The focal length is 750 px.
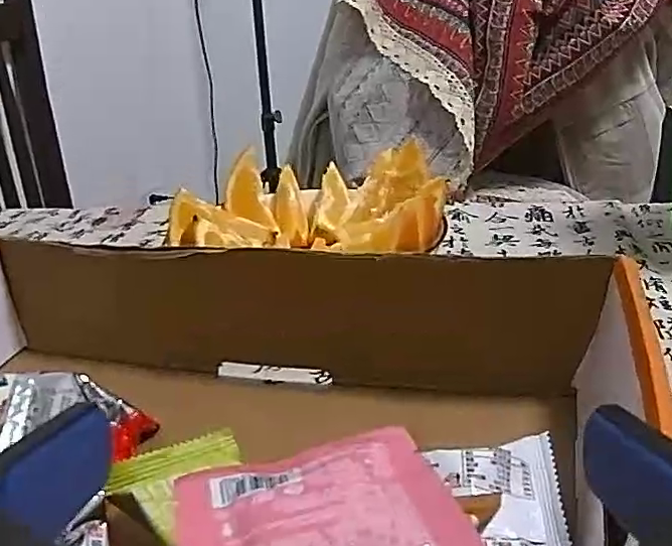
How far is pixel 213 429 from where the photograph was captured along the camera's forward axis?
33.3 cm

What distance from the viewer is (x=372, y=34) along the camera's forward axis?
106.5 centimetres

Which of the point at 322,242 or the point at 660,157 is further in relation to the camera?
the point at 660,157

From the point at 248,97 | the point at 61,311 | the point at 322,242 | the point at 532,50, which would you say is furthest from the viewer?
the point at 248,97

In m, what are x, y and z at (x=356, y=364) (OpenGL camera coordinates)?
(0.010, -0.043, -0.352)

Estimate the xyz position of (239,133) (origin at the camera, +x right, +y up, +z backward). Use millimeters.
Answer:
(-235, 337, -1793)

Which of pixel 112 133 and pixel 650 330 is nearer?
pixel 650 330

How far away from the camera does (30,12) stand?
3.583 feet

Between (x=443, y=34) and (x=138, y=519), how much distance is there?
915mm

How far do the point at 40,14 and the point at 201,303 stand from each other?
1060 millimetres

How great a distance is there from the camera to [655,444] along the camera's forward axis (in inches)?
4.27

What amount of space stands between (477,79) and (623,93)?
0.242 m

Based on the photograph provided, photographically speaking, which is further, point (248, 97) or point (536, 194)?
point (248, 97)

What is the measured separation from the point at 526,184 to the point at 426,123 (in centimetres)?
21.3

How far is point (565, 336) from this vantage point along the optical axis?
31.8 centimetres

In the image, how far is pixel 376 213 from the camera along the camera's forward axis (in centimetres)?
48.5

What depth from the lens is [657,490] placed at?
0.334 ft

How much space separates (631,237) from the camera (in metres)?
0.498

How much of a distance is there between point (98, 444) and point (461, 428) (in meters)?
0.219

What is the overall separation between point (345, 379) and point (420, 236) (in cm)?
10.5

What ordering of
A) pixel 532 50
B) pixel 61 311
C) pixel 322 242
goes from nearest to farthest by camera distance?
1. pixel 61 311
2. pixel 322 242
3. pixel 532 50

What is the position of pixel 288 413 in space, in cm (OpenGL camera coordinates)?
(-2.2, -6.5, -34.2)

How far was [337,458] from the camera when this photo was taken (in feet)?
0.673
